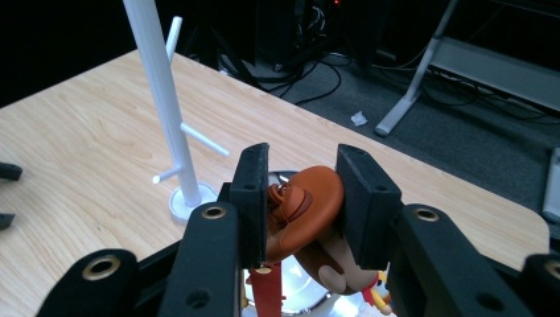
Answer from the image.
From the viewpoint of this photo, the surface at (390,102) is 1586 mm away.
From the viewpoint of this photo, the surface at (276,114) is 502 mm away.
From the viewpoint of this photo, the surface at (192,115) is 492 mm away.
From the viewpoint of this photo, the surface at (53,211) is 358 mm away.
